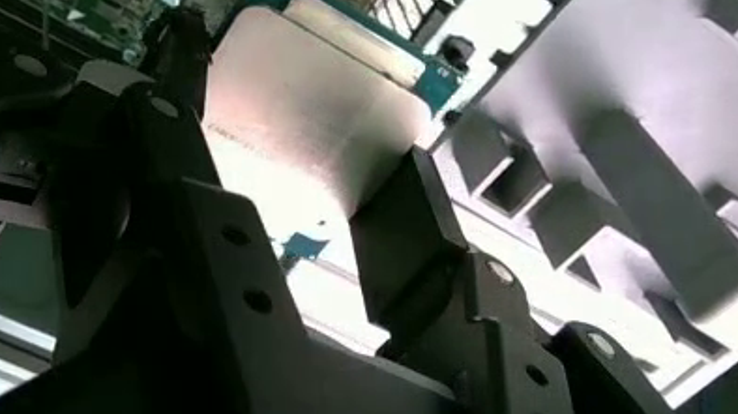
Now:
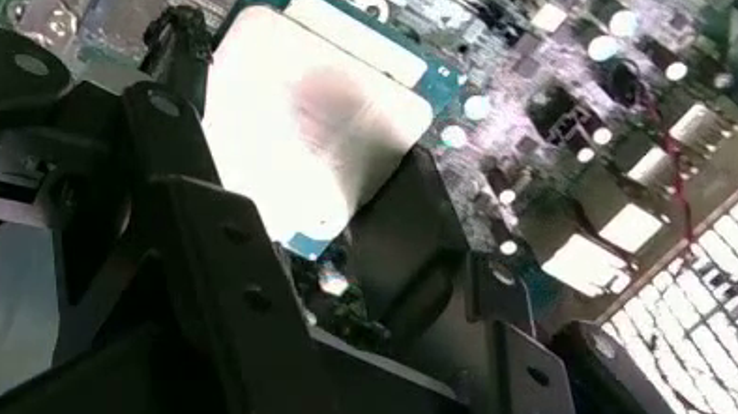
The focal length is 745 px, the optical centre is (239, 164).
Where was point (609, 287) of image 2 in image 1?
hidden
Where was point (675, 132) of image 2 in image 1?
out of view
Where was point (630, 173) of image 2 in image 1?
hidden
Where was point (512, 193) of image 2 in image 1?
hidden
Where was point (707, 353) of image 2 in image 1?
hidden
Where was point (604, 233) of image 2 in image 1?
hidden
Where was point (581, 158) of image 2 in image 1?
out of view
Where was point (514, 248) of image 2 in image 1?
hidden
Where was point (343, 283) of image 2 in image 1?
hidden
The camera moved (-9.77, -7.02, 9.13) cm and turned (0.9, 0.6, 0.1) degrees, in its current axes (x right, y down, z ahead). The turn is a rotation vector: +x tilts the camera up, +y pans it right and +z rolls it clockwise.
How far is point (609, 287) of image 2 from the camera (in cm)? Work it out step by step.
Same point in image 1: hidden, so can't triangulate
Estimated depth: about 24.6 cm
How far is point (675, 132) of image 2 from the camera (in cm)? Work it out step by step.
Same point in image 1: out of view, so can't triangulate
Estimated depth: about 23.3 cm
